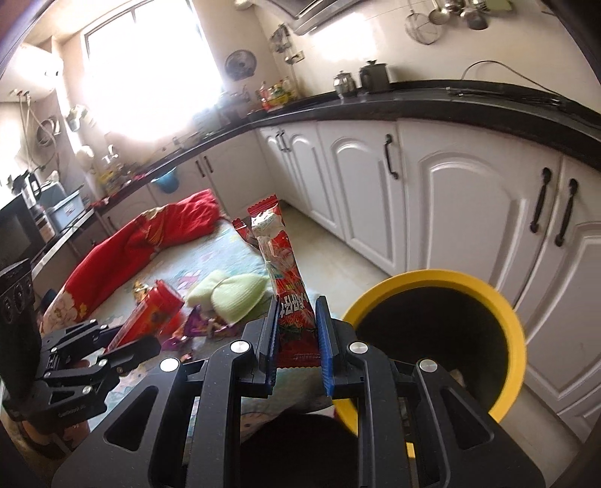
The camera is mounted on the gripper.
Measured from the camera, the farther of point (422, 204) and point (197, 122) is point (197, 122).
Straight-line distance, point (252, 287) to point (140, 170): 196cm.
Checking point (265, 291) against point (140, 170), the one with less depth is point (265, 291).
